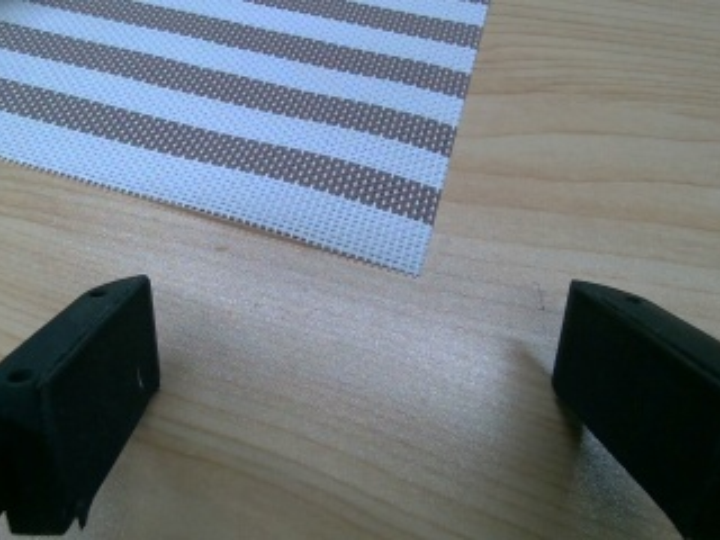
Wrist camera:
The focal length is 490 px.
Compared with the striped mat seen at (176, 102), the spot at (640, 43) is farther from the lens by 1 inch.
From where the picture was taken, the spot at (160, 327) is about 4 inches away.
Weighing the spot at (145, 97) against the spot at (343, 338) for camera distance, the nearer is the spot at (343, 338).
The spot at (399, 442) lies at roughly 4 inches from the camera.
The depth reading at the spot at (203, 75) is 5 inches.
